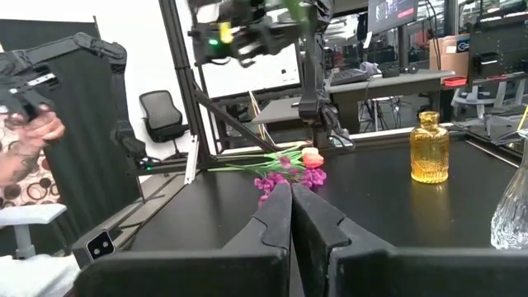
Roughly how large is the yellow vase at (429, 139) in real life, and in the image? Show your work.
Actual span ~ 13.5 cm
Endpoints: (429, 111), (429, 182)
Span in the image = 182 - 111 = 71 px
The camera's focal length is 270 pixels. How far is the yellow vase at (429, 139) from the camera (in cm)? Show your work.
Distance = focal length * actual span / span in the image = 270 * 13.5 / 71 = 51.3 cm
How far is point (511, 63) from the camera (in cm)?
197.8
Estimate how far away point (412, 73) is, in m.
1.15
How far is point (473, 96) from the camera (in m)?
2.19
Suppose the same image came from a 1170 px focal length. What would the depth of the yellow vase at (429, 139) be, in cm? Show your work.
Distance = focal length * actual span / span in the image = 1170 * 13.5 / 71 = 222.5 cm
